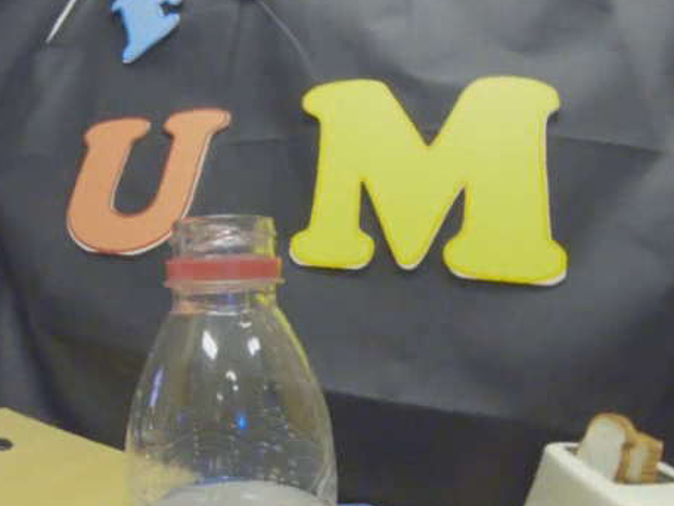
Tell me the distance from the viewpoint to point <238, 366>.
Around 10.8 cm.

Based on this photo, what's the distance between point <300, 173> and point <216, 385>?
~60.4 cm

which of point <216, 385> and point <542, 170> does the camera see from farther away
Point <542, 170> is deeper.

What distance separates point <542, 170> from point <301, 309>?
Best guess: 38.2 cm.

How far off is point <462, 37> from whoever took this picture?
I'd estimate 65.5 cm.

